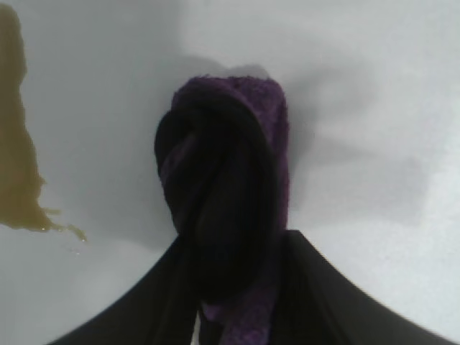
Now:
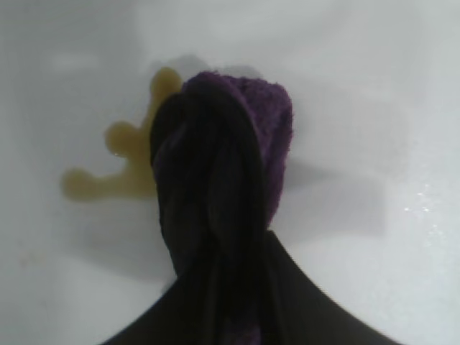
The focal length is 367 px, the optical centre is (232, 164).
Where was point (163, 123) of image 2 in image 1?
moved
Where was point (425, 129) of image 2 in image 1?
[280, 46]
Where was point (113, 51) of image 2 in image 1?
out of view
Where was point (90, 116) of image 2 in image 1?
out of view
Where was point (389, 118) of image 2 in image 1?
[243, 37]
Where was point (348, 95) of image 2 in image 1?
[198, 14]
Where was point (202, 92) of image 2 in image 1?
moved
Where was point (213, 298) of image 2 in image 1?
on the gripper
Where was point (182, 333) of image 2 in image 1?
on the gripper
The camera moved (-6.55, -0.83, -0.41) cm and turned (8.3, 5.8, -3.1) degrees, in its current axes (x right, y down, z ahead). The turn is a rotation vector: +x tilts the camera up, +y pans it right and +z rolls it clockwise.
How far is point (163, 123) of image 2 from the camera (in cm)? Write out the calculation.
In image 1: it moved, so can't triangulate
Estimated depth ≈ 11.4 cm
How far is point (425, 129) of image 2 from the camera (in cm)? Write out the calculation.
In image 1: (280, 46)
Lens distortion: small
Without the rotation = (280, 46) rotated by (-8.3, -5.8, 3.1) degrees = (246, 105)
Disparity in x = 246 - 425 = -179 px
Pixels from centre = 246 - 232 = 14 px
Depth = (focal length · move right - pixels from centre · move ahead) / disparity = (367 · (-6.55) - 14 · (-0.41)) / (-179) = (-2403.85 - (-5.74)) / (-179) = -2398.11 / (-179) = 13.4 cm
